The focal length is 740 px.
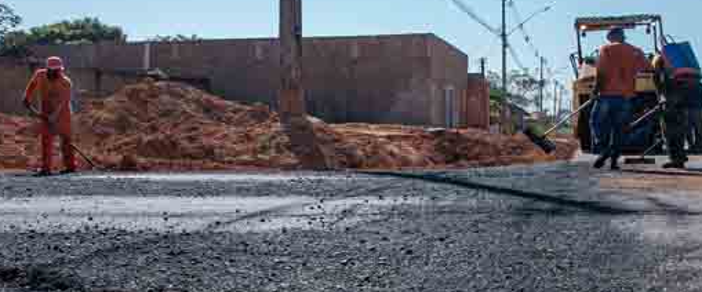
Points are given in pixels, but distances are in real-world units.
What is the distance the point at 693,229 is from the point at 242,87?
1059 inches

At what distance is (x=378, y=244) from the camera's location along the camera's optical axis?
3.78 meters

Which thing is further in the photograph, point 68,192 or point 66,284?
point 68,192

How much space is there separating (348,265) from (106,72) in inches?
916

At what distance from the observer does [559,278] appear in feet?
9.68

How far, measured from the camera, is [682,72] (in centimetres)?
1297

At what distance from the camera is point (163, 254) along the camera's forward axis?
141 inches

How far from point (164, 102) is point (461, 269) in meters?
13.7

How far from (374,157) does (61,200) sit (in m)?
6.50

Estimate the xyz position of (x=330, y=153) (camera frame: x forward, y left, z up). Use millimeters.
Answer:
(11715, 311, -114)

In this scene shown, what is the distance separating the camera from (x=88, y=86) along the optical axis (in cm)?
2419

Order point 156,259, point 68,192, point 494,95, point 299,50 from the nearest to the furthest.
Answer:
point 156,259 < point 68,192 < point 299,50 < point 494,95

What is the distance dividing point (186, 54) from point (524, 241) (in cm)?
2802

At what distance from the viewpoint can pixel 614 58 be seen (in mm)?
8650

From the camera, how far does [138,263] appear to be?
336 cm

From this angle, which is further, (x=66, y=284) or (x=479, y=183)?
(x=479, y=183)

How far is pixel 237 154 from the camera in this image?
1173 cm

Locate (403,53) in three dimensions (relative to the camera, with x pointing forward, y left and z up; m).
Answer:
(28.30, -2.03, 3.58)

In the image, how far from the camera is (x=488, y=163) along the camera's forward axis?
11.5m

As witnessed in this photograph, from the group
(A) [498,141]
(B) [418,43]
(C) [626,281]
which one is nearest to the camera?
(C) [626,281]

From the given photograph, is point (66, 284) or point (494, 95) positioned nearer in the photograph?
point (66, 284)

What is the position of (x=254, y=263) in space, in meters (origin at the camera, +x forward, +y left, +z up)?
(3.34, 0.42, -0.52)

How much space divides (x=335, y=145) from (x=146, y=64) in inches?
820
